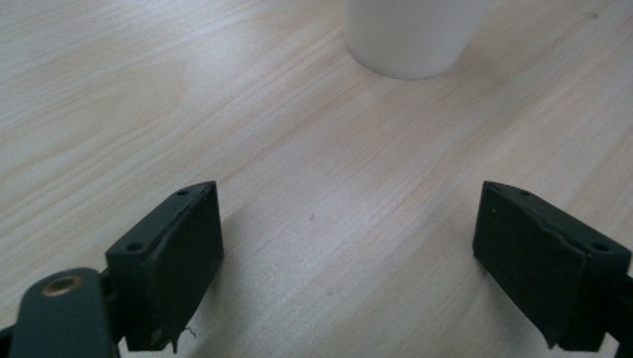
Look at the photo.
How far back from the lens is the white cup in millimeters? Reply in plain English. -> Its depth is about 125 mm.
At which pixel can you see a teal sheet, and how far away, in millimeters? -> I can't spot any teal sheet.
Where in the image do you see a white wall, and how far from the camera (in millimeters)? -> I don't see the white wall anywhere in the frame.
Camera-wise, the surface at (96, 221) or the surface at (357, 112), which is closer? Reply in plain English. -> Pretty sure it's the surface at (96, 221).
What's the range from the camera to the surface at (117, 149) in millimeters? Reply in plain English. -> 125 mm, roughly.
